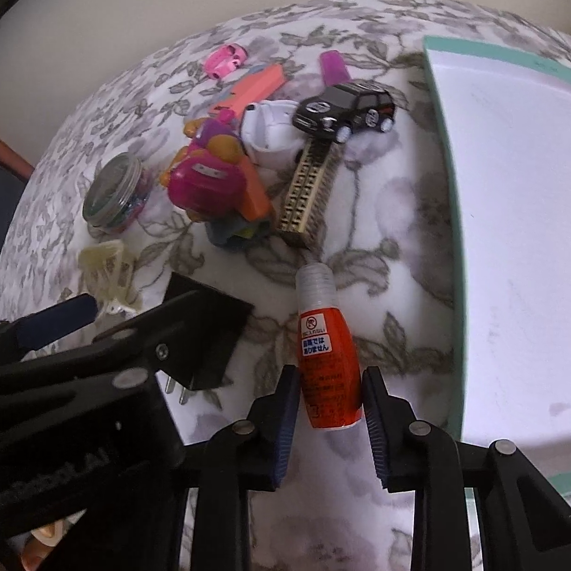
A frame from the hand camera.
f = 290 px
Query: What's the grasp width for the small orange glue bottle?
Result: 2 cm.
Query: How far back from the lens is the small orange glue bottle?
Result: 11 cm.
